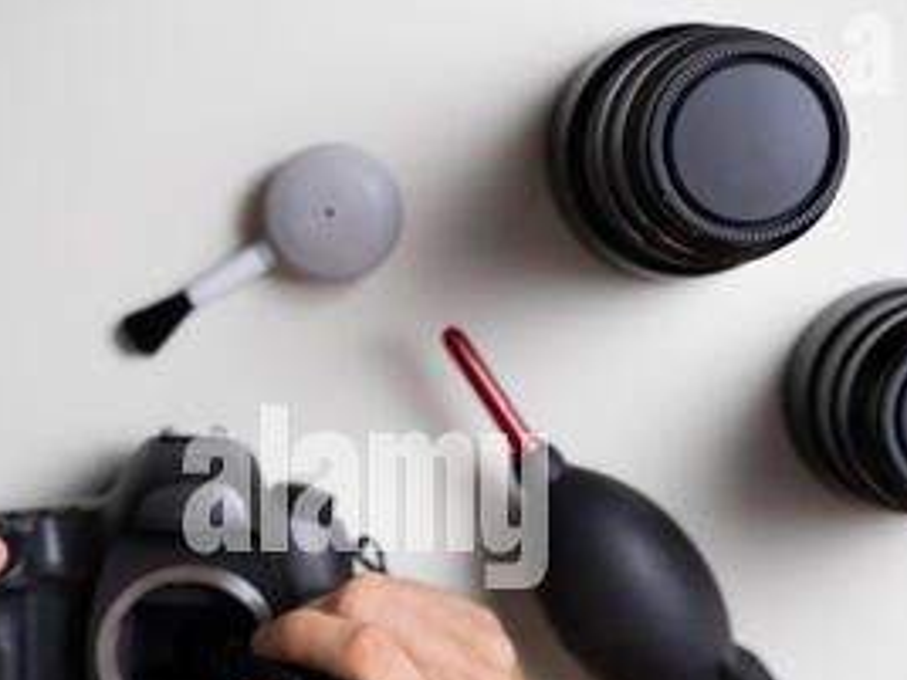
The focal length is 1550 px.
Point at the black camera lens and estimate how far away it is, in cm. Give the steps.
Pixel: (698, 150)
Edges: (553, 174), (844, 123)
Span in the image = √((844 - 553)² + (174 - 123)²) = 295 px
Real span ≈ 9.0 cm
Depth = focal length × real span / span in the image = 1550 × 9.0 / 295 = 47.3 cm
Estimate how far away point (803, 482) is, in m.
0.572
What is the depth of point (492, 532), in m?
0.566
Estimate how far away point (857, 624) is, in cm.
57.7
